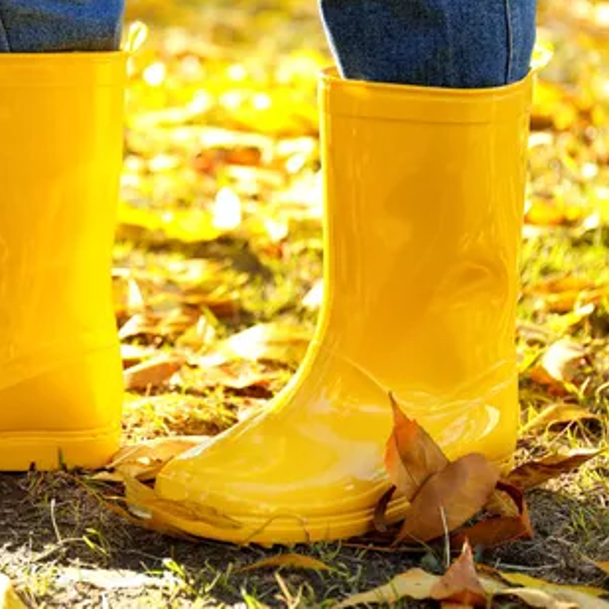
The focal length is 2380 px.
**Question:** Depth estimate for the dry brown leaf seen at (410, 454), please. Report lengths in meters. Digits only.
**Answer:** 1.468

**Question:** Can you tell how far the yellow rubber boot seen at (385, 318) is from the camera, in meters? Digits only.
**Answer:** 1.509

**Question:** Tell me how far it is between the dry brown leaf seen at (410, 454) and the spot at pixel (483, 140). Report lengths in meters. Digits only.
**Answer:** 0.199

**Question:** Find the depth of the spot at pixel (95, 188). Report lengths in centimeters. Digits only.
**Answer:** 159.2

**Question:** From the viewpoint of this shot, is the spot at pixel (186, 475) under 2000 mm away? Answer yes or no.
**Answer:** Yes

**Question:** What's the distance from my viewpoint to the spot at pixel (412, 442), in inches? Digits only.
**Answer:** 57.7

